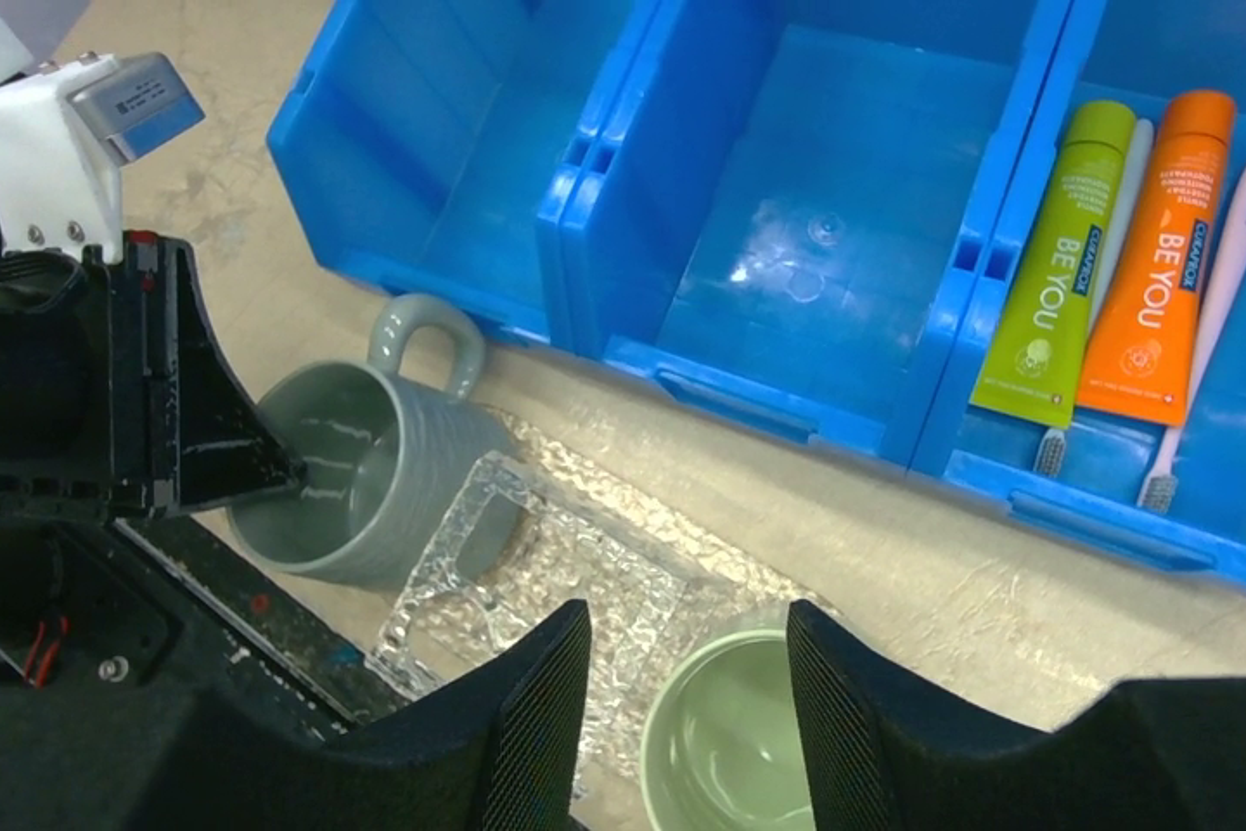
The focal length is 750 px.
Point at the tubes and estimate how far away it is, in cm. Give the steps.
Location: (1156, 260)
Edges: (1130, 415), (1183, 94)
Apparent size = √((1183 − 1130)² + (415 − 94)²) = 325 px
Real size ≈ 14.9 cm
Distance = focal length × real size ÷ apparent size = 750 × 14.9 ÷ 325 = 34.4 cm
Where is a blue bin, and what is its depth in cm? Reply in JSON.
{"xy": [784, 402], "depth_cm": 31.5}
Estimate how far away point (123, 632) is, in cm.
40.5
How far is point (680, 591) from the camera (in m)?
0.277
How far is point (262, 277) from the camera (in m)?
0.452
